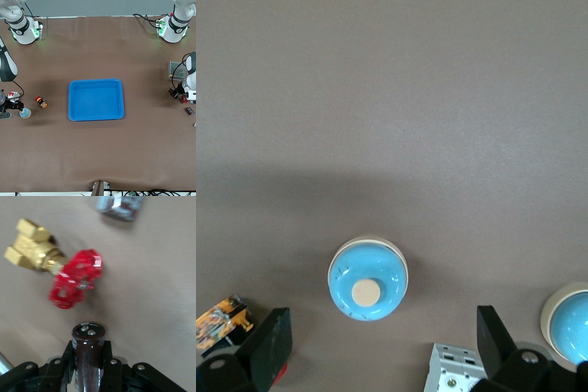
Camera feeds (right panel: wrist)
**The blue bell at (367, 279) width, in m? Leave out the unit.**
0.060

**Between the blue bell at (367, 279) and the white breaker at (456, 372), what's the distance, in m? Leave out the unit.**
0.096

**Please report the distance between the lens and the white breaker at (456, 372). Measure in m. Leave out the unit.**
0.230

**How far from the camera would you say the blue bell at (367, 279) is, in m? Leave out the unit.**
0.224

